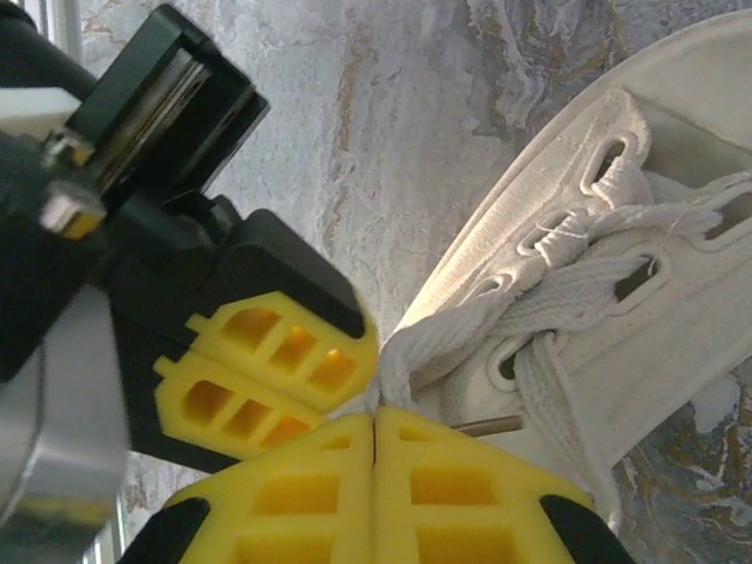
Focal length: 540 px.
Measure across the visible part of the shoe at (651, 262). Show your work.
True size: about 9.0 cm
Edges: (525, 150), (751, 352)
Apparent size = sqrt((751 - 525)^2 + (352 - 150)^2) = 303 px
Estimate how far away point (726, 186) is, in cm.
14.2
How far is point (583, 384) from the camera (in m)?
0.139
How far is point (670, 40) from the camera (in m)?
0.166
